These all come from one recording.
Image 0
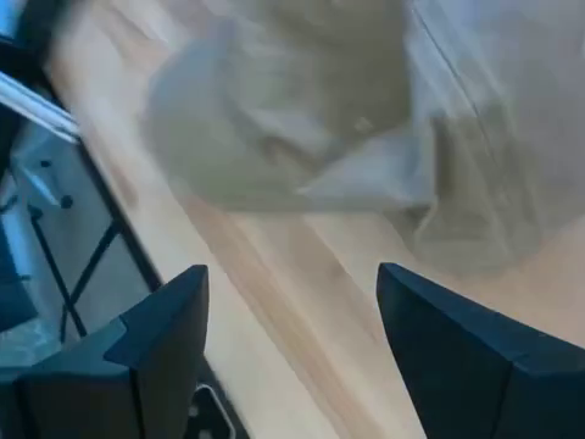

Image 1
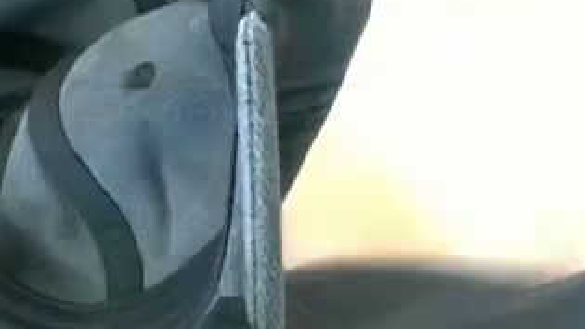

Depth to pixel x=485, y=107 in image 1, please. Approximately 13.3 in.
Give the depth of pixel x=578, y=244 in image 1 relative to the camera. 12.0 in or so.
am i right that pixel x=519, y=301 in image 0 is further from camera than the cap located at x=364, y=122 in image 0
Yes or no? No.
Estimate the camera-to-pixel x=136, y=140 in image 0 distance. Approximately 14.5 in.
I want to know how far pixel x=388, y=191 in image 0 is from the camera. Maybe 9.0 in.
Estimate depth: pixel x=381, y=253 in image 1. Pixel x=381, y=253 in image 1 sits about 11.7 in away.
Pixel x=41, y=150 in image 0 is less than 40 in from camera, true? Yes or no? Yes.
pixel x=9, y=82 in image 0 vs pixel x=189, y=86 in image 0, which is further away I'd go with pixel x=9, y=82 in image 0.
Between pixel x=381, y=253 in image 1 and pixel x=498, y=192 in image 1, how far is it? About 2.7 in.
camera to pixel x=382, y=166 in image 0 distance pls 9.0 in, roughly.
